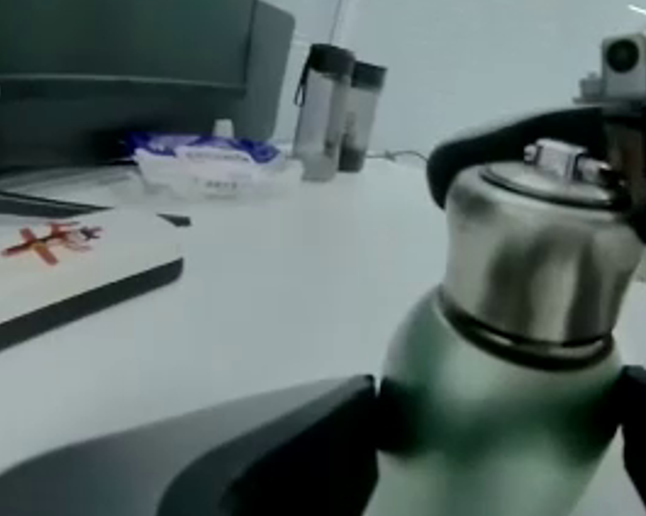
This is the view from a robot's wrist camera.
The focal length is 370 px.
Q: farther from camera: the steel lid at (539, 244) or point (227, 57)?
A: point (227, 57)
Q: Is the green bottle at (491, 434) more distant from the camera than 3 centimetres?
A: yes
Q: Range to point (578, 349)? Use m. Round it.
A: about 0.08 metres
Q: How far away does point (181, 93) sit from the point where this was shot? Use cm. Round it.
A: about 38 centimetres
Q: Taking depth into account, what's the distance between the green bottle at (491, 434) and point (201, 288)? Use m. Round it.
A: about 0.23 metres
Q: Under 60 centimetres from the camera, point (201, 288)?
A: yes
